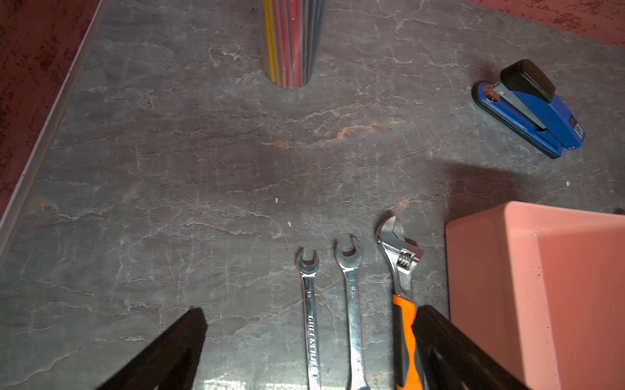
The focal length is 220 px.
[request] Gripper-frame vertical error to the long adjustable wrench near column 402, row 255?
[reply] The up/down move of the end effector in its own frame that lines it up with the long adjustable wrench near column 402, row 255 is 8.5 centimetres down.
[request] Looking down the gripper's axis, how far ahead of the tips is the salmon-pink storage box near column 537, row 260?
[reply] 15.5 centimetres more.
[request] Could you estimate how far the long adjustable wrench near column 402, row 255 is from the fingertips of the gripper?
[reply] My estimate: 18.9 centimetres.
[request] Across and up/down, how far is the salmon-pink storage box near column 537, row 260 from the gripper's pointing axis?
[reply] The sideways and vertical offset from the gripper's axis to the salmon-pink storage box near column 537, row 260 is 29.8 centimetres right and 11.5 centimetres down.
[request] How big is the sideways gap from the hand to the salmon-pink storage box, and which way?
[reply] 29.8 centimetres right to line up with the salmon-pink storage box.
